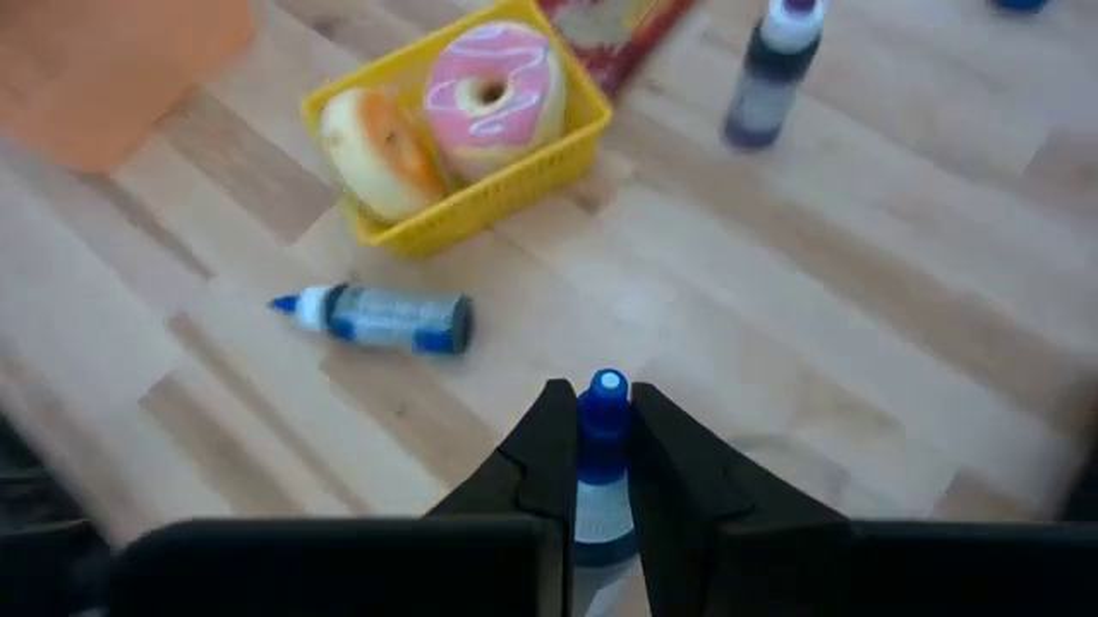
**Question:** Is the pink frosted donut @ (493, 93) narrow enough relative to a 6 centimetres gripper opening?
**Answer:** No.

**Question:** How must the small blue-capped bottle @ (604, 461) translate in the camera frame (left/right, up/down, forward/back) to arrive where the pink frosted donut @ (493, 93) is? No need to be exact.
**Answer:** 4 centimetres left, 15 centimetres up, 22 centimetres forward.

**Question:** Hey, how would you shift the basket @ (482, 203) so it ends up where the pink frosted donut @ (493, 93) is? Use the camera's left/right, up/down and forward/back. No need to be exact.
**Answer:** 1 centimetre right, 6 centimetres up, 0 centimetres back.

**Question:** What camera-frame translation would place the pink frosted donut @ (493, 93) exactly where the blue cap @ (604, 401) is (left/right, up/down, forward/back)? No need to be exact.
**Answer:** 4 centimetres right, 14 centimetres down, 22 centimetres back.

